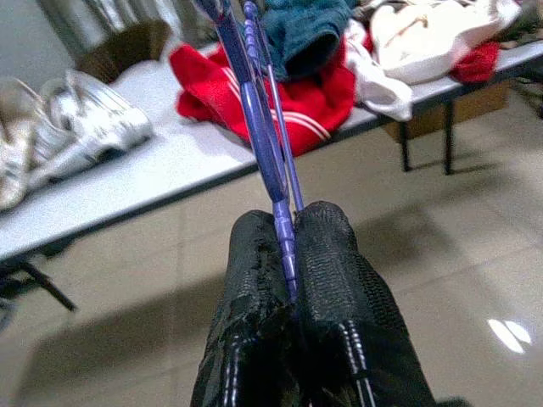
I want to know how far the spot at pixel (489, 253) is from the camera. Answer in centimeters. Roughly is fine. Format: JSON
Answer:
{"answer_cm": 102}
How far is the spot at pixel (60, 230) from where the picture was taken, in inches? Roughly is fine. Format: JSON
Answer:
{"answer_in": 16}
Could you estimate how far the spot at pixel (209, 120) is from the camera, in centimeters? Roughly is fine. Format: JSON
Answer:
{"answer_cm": 48}
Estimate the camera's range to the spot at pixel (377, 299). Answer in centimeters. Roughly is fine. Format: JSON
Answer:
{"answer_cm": 6}
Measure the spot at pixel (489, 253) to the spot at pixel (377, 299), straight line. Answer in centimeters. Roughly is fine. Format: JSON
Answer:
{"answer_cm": 115}
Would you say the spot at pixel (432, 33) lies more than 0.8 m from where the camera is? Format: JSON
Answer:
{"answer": false}
